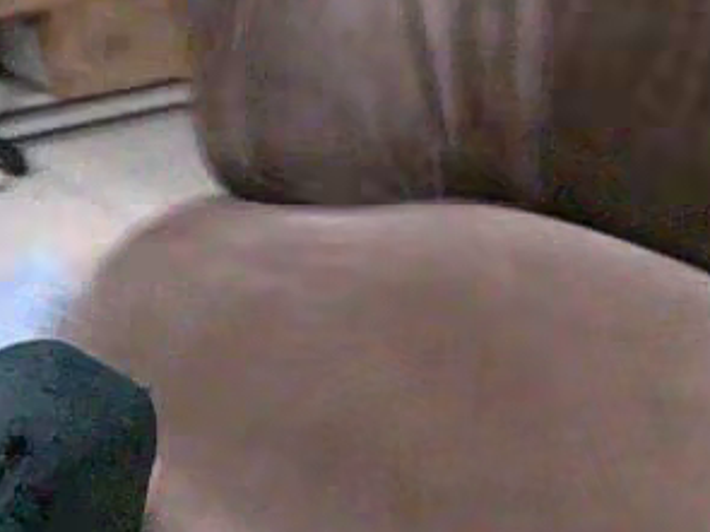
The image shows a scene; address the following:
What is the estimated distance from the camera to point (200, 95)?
2.952ft

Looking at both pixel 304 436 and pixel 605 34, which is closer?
pixel 304 436

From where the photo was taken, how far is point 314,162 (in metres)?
0.903

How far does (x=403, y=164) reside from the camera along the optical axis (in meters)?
0.929

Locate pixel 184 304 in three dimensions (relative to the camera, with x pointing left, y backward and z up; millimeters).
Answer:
(123, -720, -28)

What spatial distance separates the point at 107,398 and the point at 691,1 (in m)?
0.828

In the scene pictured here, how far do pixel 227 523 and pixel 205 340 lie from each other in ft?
0.504

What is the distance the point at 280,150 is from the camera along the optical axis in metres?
0.896

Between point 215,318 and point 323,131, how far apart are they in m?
0.265

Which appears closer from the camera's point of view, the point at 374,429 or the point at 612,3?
the point at 374,429

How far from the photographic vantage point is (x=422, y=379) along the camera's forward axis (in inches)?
24.51

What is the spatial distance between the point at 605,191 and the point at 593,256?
8.5cm

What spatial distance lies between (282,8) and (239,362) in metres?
0.360

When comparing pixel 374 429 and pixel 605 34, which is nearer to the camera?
pixel 374 429

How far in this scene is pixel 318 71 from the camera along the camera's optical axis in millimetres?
880

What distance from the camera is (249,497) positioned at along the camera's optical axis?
1.847 feet

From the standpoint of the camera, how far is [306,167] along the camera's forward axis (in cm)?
90.4

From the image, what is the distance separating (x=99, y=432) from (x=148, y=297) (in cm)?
67.0

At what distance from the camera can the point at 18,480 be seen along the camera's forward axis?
7.4cm

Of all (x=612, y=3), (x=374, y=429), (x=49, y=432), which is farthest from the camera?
(x=612, y=3)

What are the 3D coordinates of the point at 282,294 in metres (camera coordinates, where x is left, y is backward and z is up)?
(0.051, -0.711, -0.021)

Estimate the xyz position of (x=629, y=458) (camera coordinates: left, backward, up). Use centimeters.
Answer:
(-16.3, -57.2, -11.4)

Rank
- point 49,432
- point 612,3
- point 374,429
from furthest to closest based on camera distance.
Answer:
point 612,3 > point 374,429 > point 49,432
